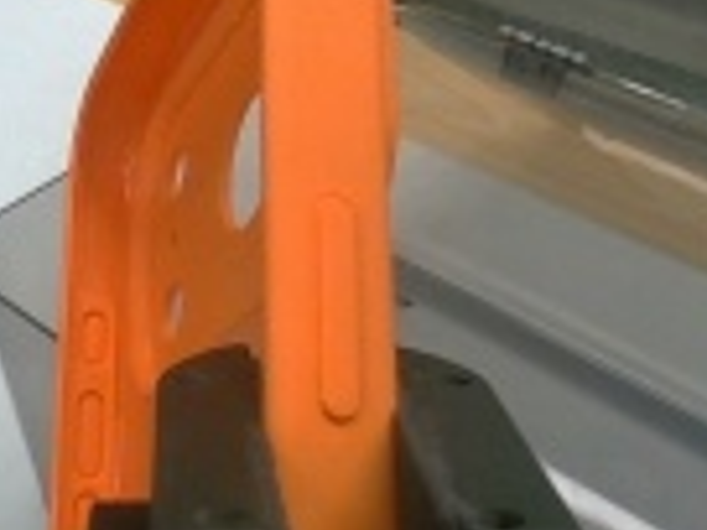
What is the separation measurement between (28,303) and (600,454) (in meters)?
0.180

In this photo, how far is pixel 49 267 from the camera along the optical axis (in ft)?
1.002

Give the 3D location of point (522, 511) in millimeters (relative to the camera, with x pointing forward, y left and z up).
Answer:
(77, -11, -17)

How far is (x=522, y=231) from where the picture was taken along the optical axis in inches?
17.40

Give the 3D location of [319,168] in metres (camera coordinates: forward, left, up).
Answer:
(0.103, 0.003, 0.008)

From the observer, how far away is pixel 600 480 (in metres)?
0.351

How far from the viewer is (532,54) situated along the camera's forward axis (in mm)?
350

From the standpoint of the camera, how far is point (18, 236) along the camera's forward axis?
0.292m

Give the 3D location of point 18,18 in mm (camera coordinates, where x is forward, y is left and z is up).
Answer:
(567, 169, 124)

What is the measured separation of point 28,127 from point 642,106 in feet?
0.888

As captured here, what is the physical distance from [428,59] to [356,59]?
0.278 m

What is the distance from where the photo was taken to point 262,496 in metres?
0.078

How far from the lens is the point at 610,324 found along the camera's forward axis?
0.403 metres

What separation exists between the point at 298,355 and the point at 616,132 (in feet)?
0.895

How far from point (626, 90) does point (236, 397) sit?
270 millimetres

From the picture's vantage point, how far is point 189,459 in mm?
83

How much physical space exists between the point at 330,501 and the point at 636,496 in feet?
0.907

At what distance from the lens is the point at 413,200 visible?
456mm
